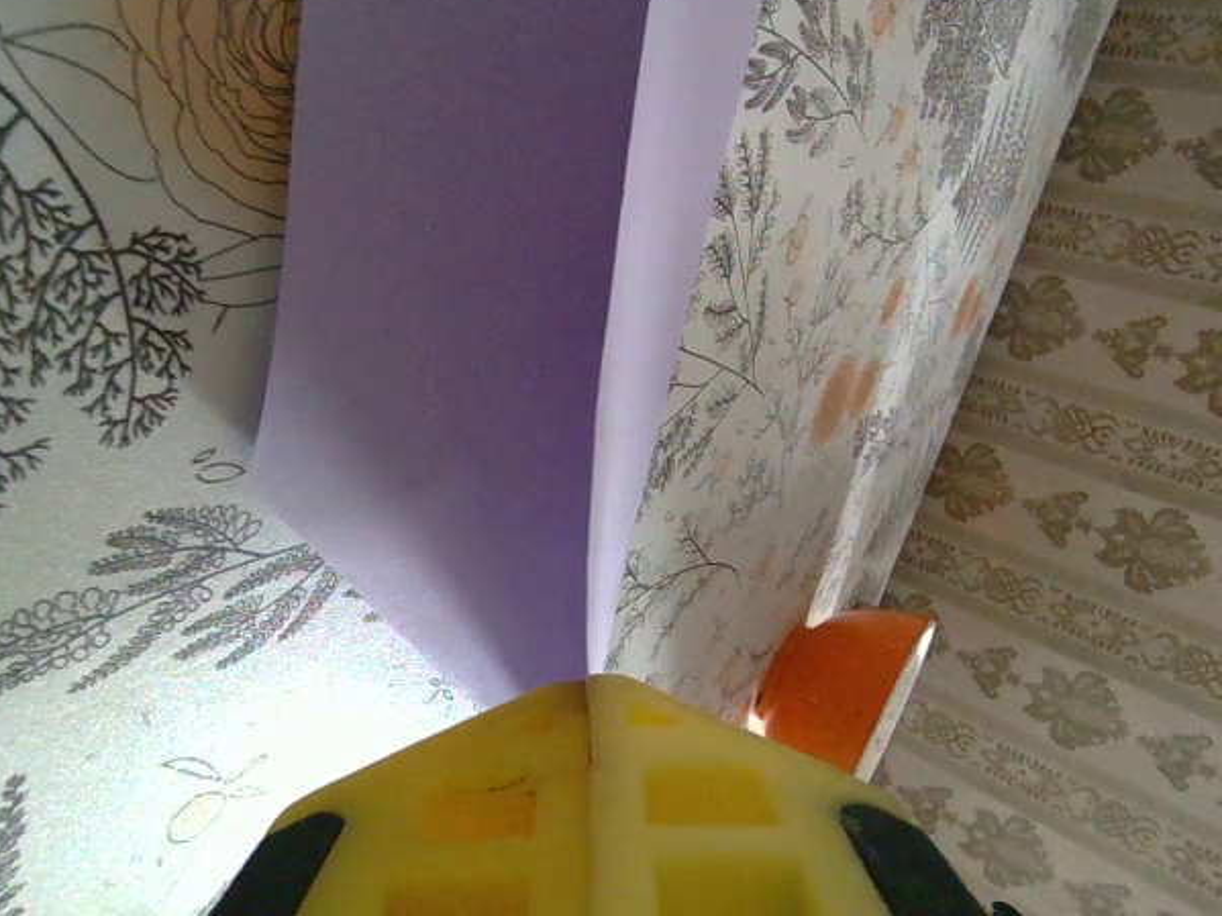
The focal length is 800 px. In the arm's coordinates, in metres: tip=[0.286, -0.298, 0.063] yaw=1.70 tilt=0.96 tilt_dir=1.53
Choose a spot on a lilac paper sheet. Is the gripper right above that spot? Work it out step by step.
Lilac paper sheet: pixel (468, 80)
Going straight down, the gripper lands at: (485, 655)
Offset right in the picture ≈ 0.016 m (measured in the arm's xy plane; from this camera angle, the point appears left of the landing spot)
Offset up in the picture ≈ 0.066 m
Picture right, in the arm's axes = (cos(yaw), sin(yaw)) = (cos(1.70), sin(1.70)) = (-0.129, 0.992)
Picture up, in the arm's axes = (-sin(yaw), cos(yaw)) = (-0.992, -0.129)
Move = offset right × picture right + offset up × picture up = 0.016 × (-0.129, 0.992) + 0.066 × (-0.992, -0.129) = (-0.068, 0.007) m
New position = tip + move = (0.286, -0.298) + (-0.068, 0.007) = (0.218, -0.291) m
Length of the move = √((-0.068)² + 0.007²) = 0.068 m
Lined up (within 0.02 m)? 0.068 ≥ 0.02, so no
